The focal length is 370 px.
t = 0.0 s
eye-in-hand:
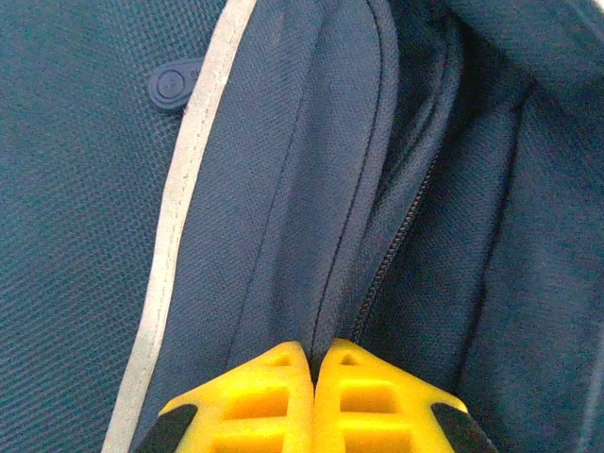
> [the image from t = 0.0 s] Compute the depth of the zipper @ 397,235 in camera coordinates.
Along the camera's viewing axis, the zipper @ 397,235 is 9.5 cm out.
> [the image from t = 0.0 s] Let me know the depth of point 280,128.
Seen from the camera, point 280,128 lies at a depth of 10.2 cm.
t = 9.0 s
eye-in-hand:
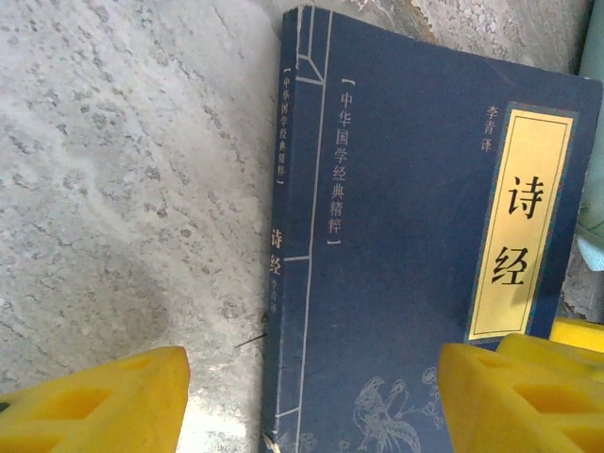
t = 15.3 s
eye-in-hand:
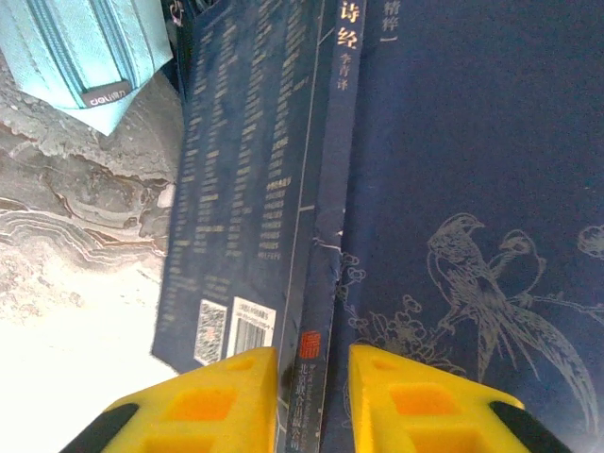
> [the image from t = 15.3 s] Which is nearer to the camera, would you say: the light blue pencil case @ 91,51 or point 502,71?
Out of the light blue pencil case @ 91,51 and point 502,71, closest to the camera is point 502,71.
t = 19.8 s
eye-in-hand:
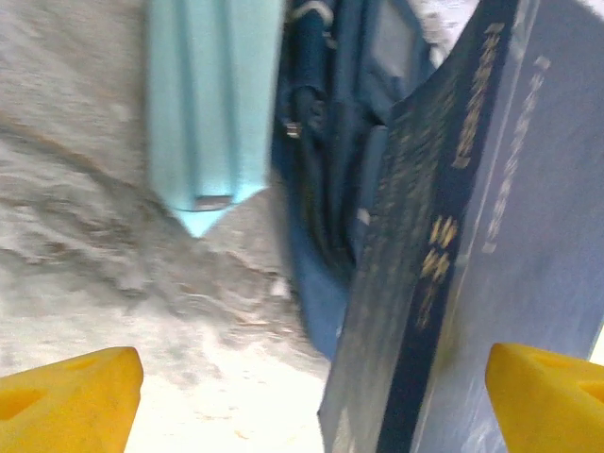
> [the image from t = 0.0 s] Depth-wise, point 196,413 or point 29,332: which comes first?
Of point 196,413 and point 29,332, the lower depth value goes to point 196,413.
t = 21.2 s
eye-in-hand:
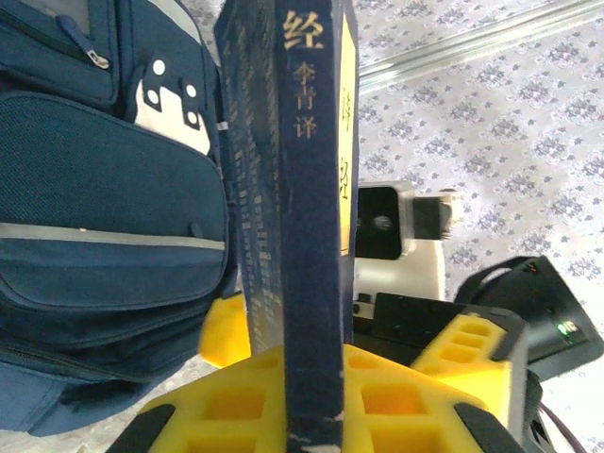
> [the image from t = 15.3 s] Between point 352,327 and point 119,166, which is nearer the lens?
Between point 352,327 and point 119,166, the nearer to the camera turns out to be point 352,327.
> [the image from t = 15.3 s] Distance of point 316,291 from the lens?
Point 316,291 is at a depth of 9.6 cm.
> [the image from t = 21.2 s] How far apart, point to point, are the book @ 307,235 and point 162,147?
Straight-line distance, the book @ 307,235 to point 162,147: 36.0 cm.
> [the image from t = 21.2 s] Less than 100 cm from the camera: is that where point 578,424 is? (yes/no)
yes
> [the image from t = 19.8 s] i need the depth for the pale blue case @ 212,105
The picture puts the pale blue case @ 212,105 at a depth of 22.2 cm.
